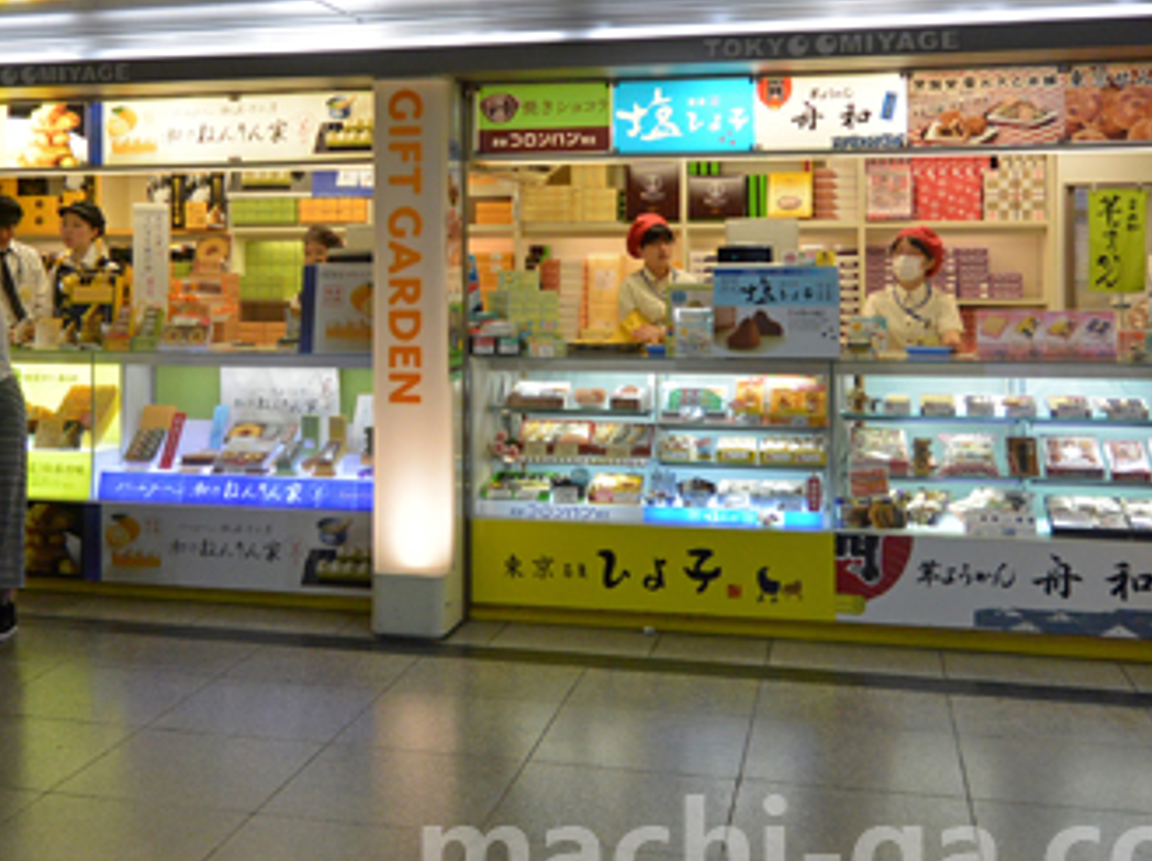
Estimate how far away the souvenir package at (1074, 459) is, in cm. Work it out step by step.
Edge pixels: (1044, 462), (1103, 463)
True span ≈ 27.0 cm
Span in the image = sqrt((1103 - 1044)^2 + (463 - 462)^2) = 59 px
Focal length ≈ 1480 px
Depth = focal length * true span / span in the image = 1480 * 27.0 / 59 = 677.3 cm
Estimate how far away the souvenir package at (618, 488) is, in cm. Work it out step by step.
Edge pixels: (587, 487), (643, 488)
True span ≈ 27.2 cm
Span in the image = sqrt((643 - 587)^2 + (488 - 487)^2) = 56 px
Depth = focal length * true span / span in the image = 1480 * 27.2 / 56 = 718.9 cm
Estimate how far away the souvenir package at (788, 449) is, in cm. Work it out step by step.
Edge pixels: (758, 450), (826, 451)
True span ≈ 32.1 cm
Span in the image = sqrt((826 - 758)^2 + (451 - 450)^2) = 68 px
Depth = focal length * true span / span in the image = 1480 * 32.1 / 68 = 698.6 cm
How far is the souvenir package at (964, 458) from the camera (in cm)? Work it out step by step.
Edge pixels: (937, 455), (997, 455)
True span ≈ 27.9 cm
Span in the image = 997 - 937 = 60 px
Depth = focal length * true span / span in the image = 1480 * 27.9 / 60 = 688.2 cm
